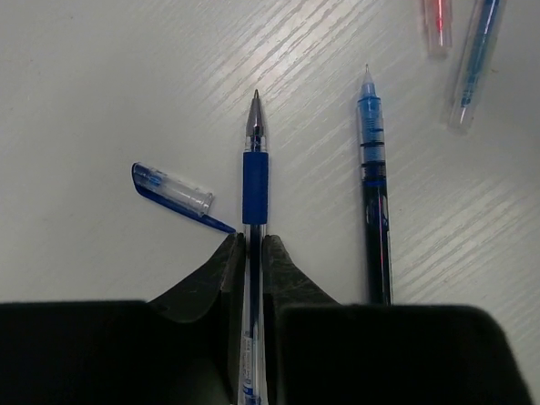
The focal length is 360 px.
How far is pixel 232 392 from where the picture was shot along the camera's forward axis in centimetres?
8.4

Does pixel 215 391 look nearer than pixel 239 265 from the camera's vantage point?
Yes

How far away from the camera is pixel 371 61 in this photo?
0.472 ft

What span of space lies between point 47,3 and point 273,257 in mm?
151

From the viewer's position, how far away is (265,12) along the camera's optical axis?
0.482 ft

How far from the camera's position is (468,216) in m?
0.14

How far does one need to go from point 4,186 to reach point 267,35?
13.6cm

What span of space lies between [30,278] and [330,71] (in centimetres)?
16.2

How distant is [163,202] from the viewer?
0.504 ft

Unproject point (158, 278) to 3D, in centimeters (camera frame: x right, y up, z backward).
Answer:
(-4.9, -3.4, -15.6)

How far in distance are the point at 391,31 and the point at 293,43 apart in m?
0.04

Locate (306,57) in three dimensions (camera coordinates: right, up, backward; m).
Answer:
(0.015, 0.060, -0.146)

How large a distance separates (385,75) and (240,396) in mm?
148

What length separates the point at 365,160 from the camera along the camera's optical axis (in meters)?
0.14

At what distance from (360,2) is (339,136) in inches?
2.14

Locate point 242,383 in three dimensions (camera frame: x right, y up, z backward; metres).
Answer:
(-0.012, -0.079, -0.154)

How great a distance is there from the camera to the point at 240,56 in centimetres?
14.9

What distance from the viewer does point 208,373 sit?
60 millimetres

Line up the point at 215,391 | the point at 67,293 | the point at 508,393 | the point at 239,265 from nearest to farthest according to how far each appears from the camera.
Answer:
1. the point at 508,393
2. the point at 215,391
3. the point at 239,265
4. the point at 67,293

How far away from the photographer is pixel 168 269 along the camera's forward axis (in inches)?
6.14

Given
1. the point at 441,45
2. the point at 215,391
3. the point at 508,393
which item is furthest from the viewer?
the point at 441,45

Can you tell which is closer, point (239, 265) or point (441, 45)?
point (239, 265)
